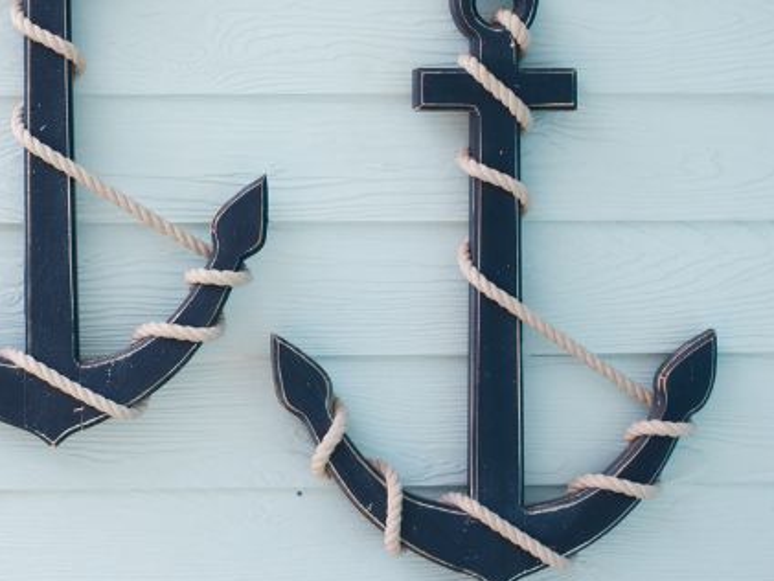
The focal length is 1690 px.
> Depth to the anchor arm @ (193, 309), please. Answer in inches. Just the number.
56.1
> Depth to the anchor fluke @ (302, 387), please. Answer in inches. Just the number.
57.0
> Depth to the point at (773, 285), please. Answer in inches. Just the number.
59.3
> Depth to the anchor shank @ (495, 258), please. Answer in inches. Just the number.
57.4
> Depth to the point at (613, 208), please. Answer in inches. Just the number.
59.2
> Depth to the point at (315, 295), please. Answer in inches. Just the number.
58.8
